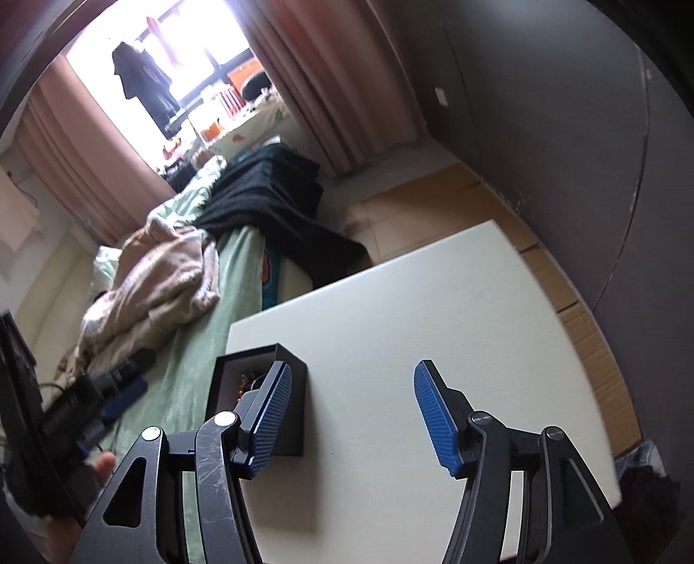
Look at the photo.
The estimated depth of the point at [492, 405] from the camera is 195 mm.
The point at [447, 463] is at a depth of 69 mm.
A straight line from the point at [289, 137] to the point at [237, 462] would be 1633 mm long.
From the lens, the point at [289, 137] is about 1328 mm away.
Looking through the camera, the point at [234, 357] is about 297 mm away.
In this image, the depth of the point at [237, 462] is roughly 61 mm.
